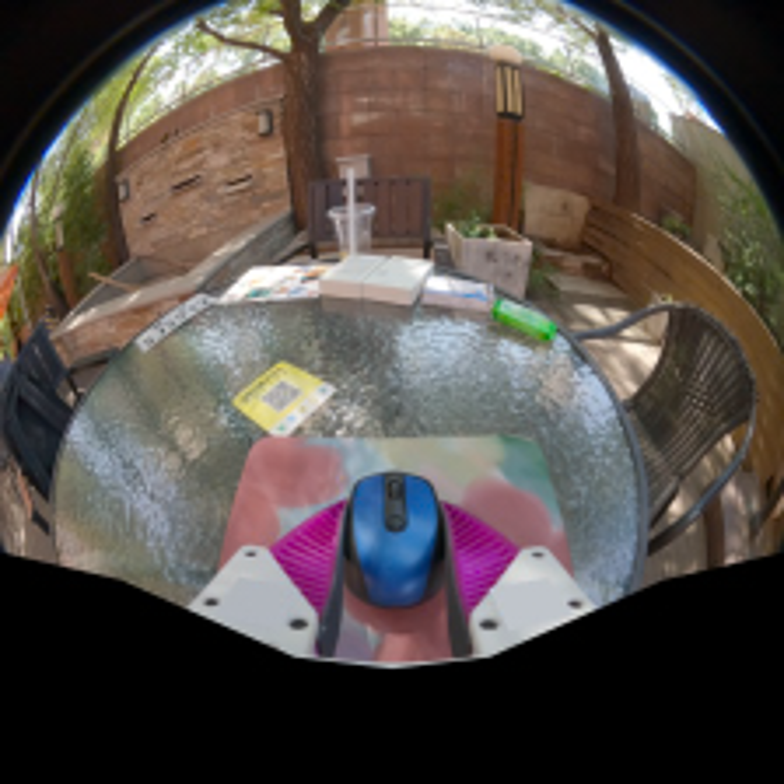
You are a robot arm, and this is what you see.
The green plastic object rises 0.018 m from the table.
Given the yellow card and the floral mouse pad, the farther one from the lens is the yellow card.
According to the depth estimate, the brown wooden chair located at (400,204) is 0.998 m from the camera.
